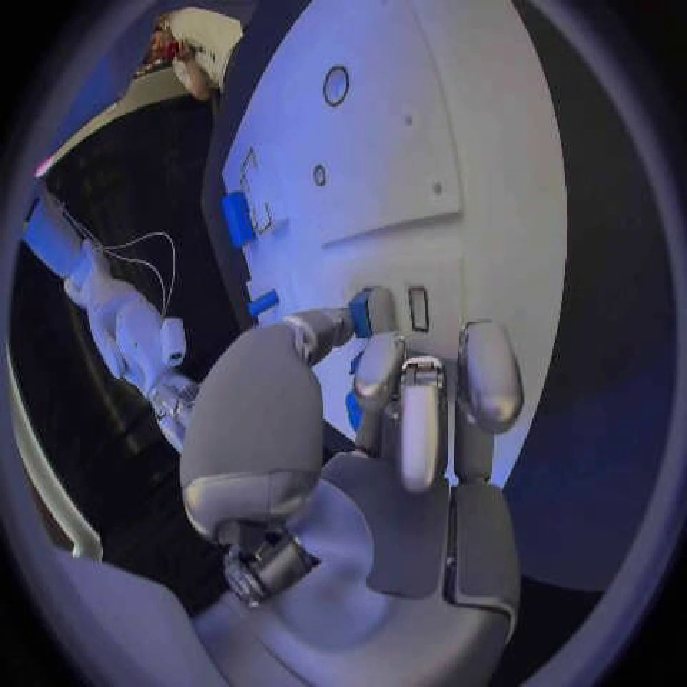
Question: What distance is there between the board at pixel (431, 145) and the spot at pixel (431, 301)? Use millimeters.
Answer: 67 mm

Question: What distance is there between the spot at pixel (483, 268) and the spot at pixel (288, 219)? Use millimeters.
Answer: 168 mm

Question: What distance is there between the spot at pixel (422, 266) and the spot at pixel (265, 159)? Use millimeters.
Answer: 163 mm

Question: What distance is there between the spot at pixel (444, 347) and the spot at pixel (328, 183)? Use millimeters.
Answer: 117 mm

